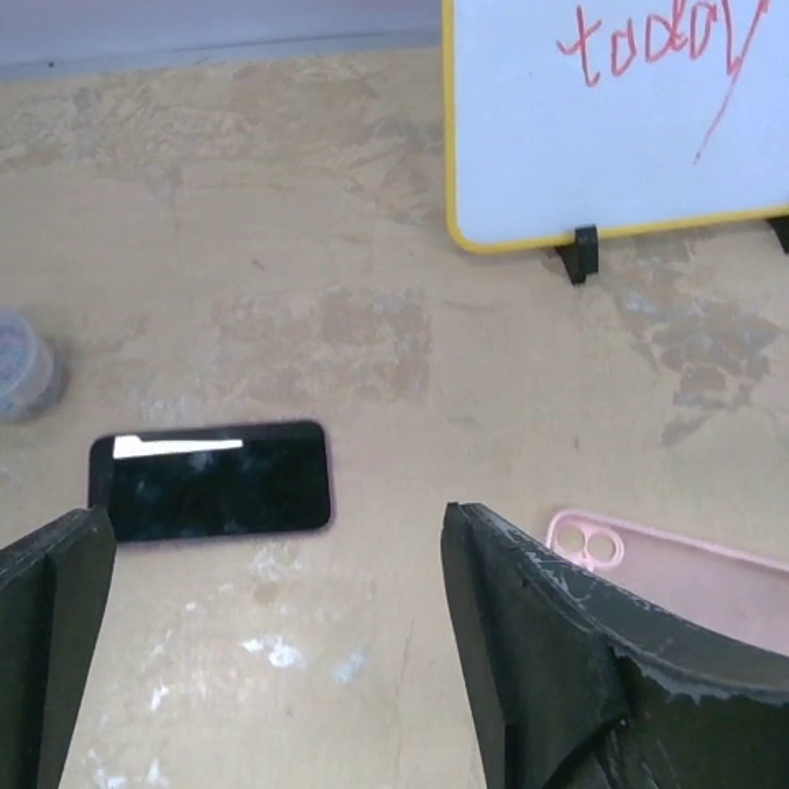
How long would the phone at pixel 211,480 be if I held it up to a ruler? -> 14.3 cm.
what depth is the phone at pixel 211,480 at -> 42.5 cm.
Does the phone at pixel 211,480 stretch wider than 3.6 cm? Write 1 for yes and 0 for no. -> 1
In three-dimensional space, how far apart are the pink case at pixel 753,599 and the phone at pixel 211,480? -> 31.8 cm.
